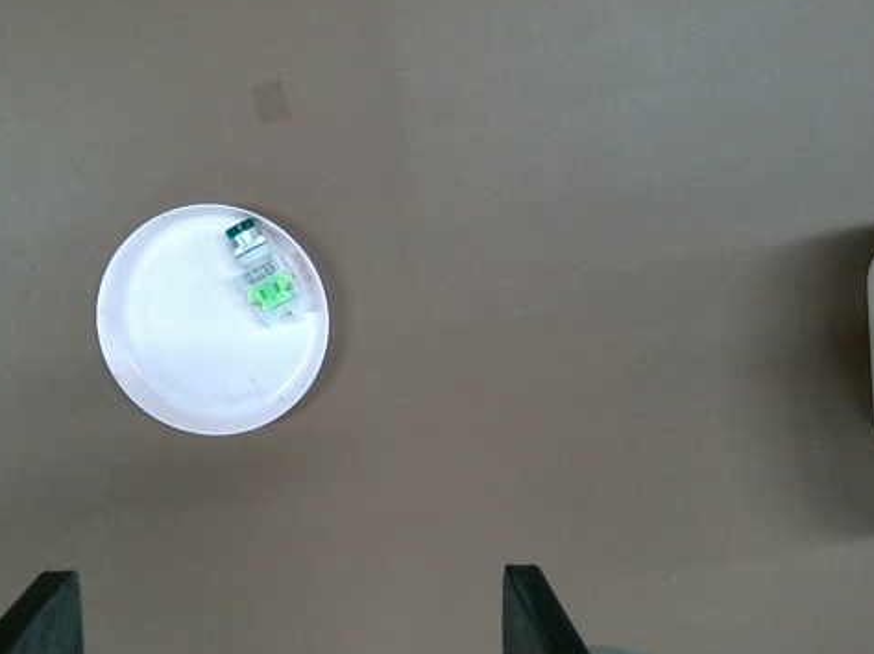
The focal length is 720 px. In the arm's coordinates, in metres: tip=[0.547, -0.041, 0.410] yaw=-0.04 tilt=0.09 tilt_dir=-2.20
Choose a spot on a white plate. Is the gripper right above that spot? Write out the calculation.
White plate: at (191, 351)
Spot straight below the gripper: (355, 306)
Gap right in the image ≈ -0.135 m
Gap up in the image ≈ -0.035 m
Image right, in the arm's axes = (cos(yaw), sin(yaw)) = (cos(-0.04), sin(-0.04)) = (0.999, -0.040)
Image up, in the arm's axes = (-sin(yaw), cos(yaw)) = (0.040, 0.999)
Move = gap right × image right + gap up × image up = -0.135 × (0.999, -0.040) + (-0.035) × (0.040, 0.999) = (-0.136, -0.030) m
Goal = tip + move = (0.547, -0.041) + (-0.136, -0.030) = (0.411, -0.071) m
Distance to move = √((-0.136)² + (-0.030)²) = 0.139 m
Lined up (within 0.02 m)? 0.139 ≥ 0.02, so no
